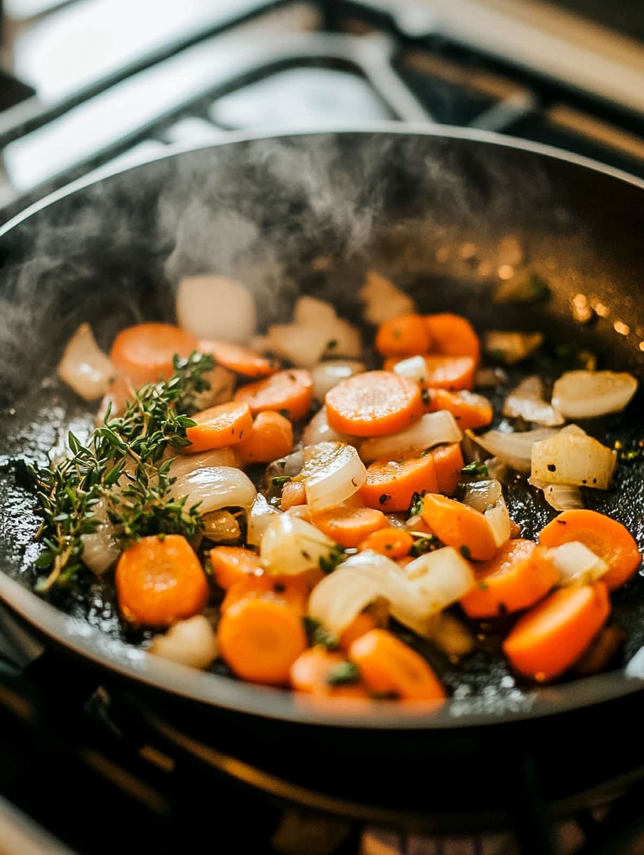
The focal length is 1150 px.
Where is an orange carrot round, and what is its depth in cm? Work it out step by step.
Position in the image: (557, 631)
Edge pixels: (514, 669), (606, 587)
Size in pixels = sqrt((606 - 514)^2 + (669 - 587)^2) = 123 px
Physical size ≈ 3.2 cm
Depth = focal length * physical size / size in pixels = 1150 * 3.2 / 123 = 29.9 cm
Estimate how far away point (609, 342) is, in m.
0.41
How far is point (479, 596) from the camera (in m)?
0.32
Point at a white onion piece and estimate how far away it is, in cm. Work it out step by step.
Position in the image: (413, 437)
Edge pixels: (360, 455), (456, 423)
Size in pixels = sqrt((456 - 360)^2 + (455 - 423)^2) = 101 px
Physical size ≈ 3.2 cm
Depth = focal length * physical size / size in pixels = 1150 * 3.2 / 101 = 36.4 cm
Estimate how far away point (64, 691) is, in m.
0.30
